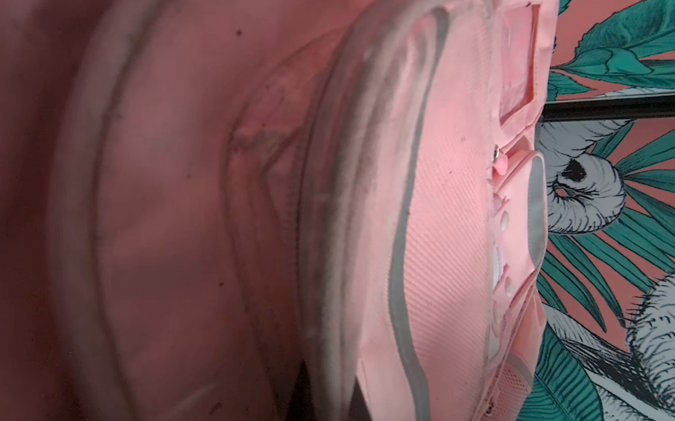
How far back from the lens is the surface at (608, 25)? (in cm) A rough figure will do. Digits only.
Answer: 39
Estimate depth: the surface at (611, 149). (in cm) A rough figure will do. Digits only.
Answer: 61
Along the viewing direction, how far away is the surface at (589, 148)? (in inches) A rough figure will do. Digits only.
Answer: 25
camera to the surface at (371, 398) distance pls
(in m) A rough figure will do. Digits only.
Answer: 0.11
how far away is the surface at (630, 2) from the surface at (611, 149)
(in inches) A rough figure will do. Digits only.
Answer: 13
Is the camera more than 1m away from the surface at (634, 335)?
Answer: No.
